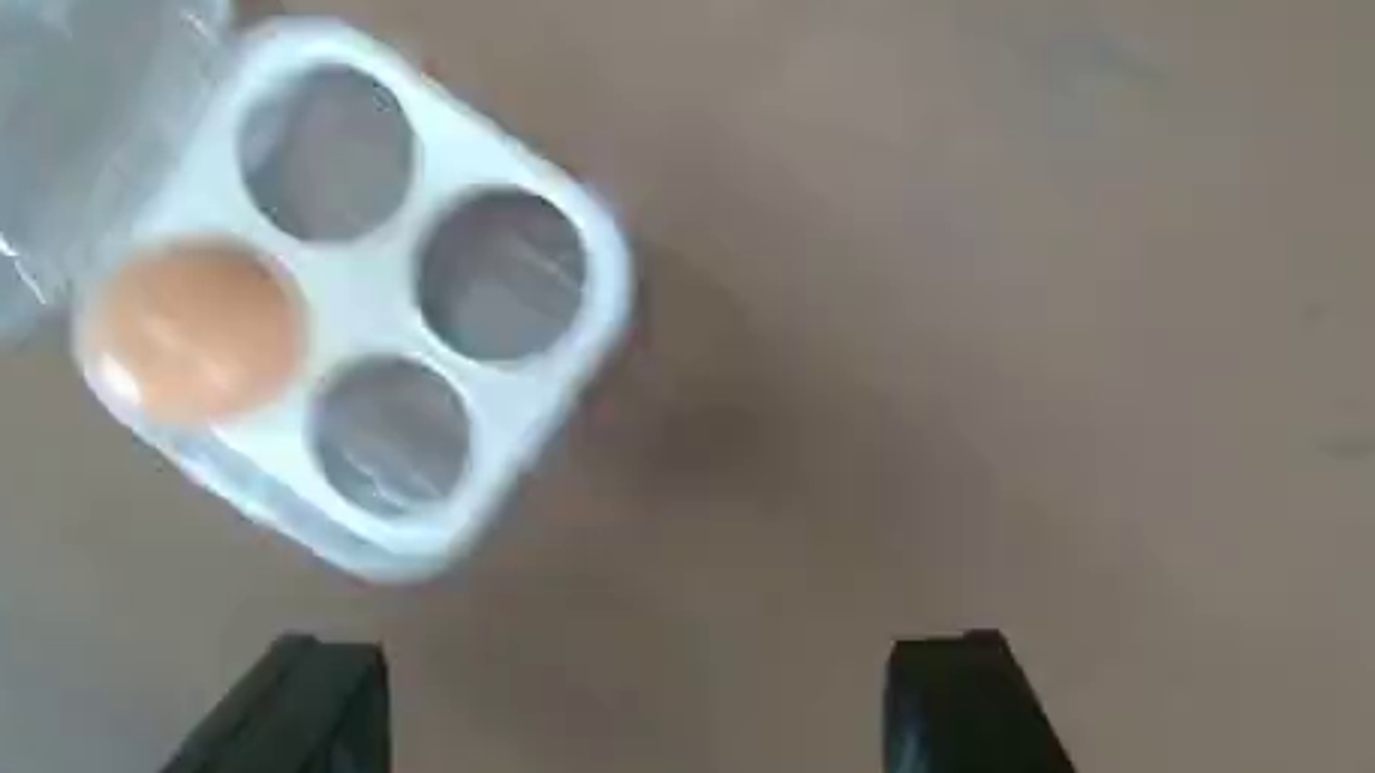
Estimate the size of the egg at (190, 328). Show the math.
True size ~ 3.7 cm
Endpoints: (164, 247), (221, 419)
Apparent size = sqrt((221 - 164)**2 + (419 - 247)**2) = 181 px
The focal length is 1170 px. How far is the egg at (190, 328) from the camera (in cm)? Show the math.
Depth = focal length * true size / apparent size = 1170 * 3.7 / 181 = 23.9 cm
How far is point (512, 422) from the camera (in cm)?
26.1
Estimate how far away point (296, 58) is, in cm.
24.9
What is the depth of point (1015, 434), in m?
0.292
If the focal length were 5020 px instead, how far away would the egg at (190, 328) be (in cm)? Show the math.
Depth = focal length * true size / apparent size = 5020 * 3.7 / 181 = 102.6 cm
